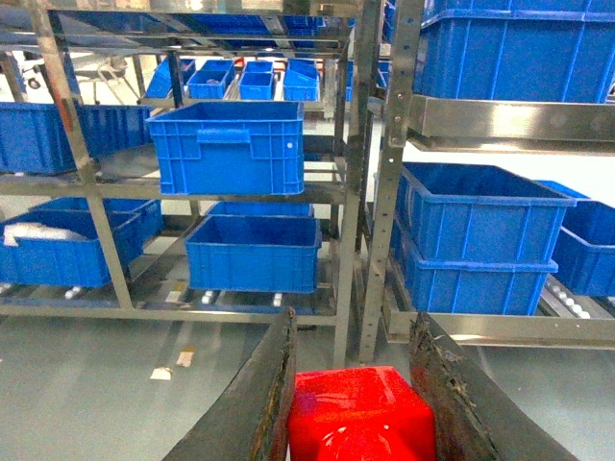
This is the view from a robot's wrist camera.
In this image, the depth of the small glossy red plastic block at (359, 423) is roughly 0.081 meters.
Along the camera's viewing axis, the point at (93, 277) is 1.245 meters out.
distance from the point at (539, 133) to the small glossy red plastic block at (359, 423) is roughly 0.838 meters
From where the picture was taken, the point at (138, 311) is about 1.169 meters away.
The distance between the lens and the point at (539, 133) is 0.752 meters.
In camera coordinates, the point at (474, 60) has a depth of 0.713 meters.
